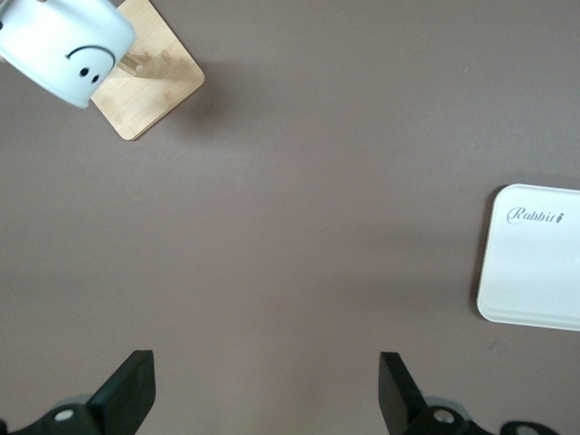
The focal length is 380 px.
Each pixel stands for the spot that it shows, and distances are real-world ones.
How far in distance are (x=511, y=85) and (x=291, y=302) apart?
0.476m

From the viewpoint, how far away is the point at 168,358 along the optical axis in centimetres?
63.2

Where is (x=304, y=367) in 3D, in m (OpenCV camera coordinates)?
(0.024, 0.250, 0.627)

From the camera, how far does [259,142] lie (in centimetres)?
59.5

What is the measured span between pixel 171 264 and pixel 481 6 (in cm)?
61.8

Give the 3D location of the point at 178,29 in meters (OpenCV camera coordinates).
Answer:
(-0.169, -0.284, 0.582)

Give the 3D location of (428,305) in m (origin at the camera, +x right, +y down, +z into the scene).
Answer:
(0.224, 0.142, 0.613)

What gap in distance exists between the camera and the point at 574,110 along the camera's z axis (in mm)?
580

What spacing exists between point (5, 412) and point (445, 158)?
0.849m

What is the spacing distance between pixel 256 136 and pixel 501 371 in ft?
1.816

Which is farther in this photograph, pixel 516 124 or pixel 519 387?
pixel 519 387

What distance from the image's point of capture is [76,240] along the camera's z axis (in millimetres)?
616

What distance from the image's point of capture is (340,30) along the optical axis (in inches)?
22.73

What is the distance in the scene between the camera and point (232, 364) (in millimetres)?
630

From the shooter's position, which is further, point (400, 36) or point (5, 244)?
point (5, 244)

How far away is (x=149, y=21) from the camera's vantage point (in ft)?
1.880

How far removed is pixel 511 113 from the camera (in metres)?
0.583

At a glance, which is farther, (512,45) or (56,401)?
(56,401)

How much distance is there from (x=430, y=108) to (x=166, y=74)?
0.404m

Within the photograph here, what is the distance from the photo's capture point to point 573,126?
0.582 meters

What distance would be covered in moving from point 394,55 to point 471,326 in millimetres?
446
